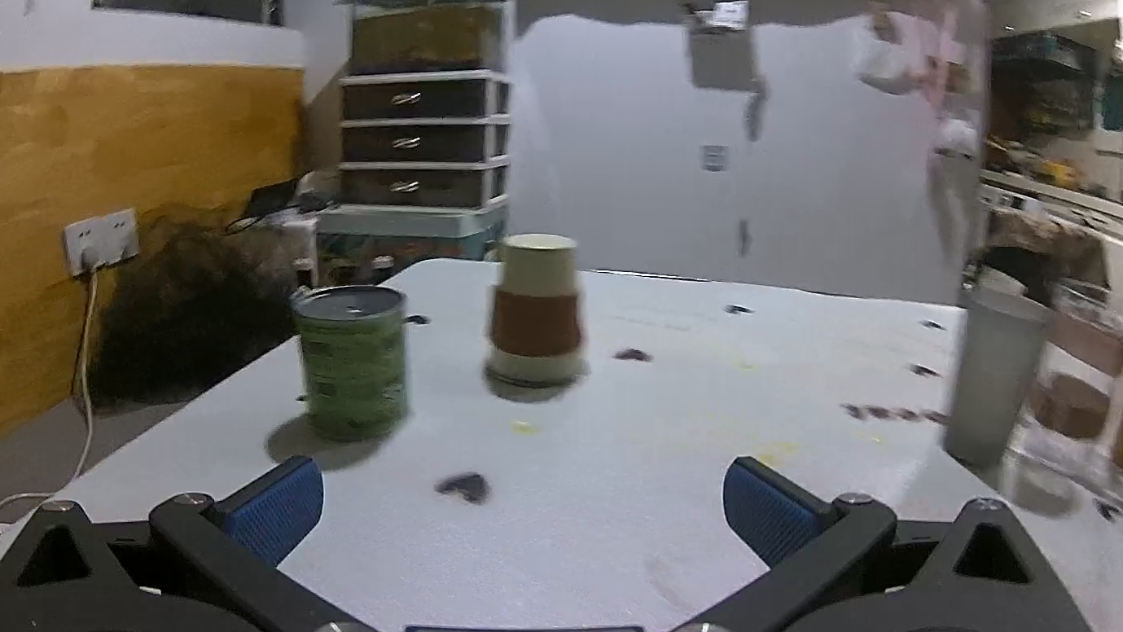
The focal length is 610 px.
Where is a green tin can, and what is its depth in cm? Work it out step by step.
Position in the image: (354, 362)
Endpoints: (301, 366), (406, 361)
Span in pixels = √((406 - 301)² + (366 - 361)²) = 105 px
Actual span ≈ 6.7 cm
Depth = focal length × actual span / span in pixels = 610 × 6.7 / 105 = 38.9 cm
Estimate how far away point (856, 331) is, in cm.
57.8
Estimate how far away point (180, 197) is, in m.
1.044
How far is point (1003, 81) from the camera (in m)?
2.457
